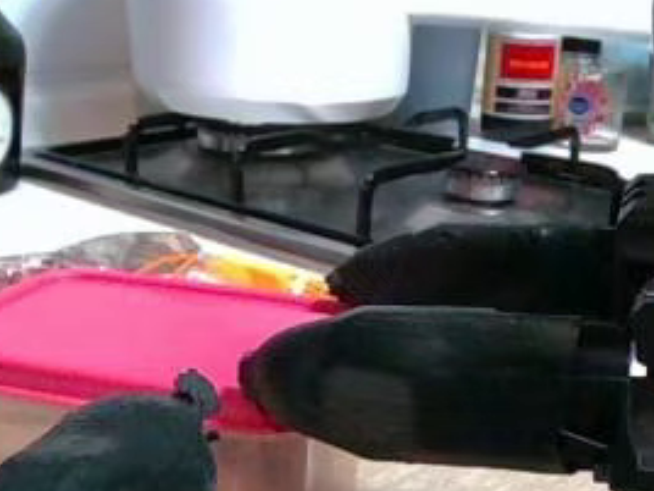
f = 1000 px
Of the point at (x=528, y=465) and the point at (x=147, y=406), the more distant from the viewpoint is the point at (x=528, y=465).
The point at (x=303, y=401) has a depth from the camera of 7 in.
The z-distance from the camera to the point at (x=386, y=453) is 7 in.
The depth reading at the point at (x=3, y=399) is 9 in.
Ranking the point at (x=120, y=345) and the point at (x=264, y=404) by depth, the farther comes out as the point at (x=120, y=345).
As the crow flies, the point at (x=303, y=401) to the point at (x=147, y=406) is 3 in.
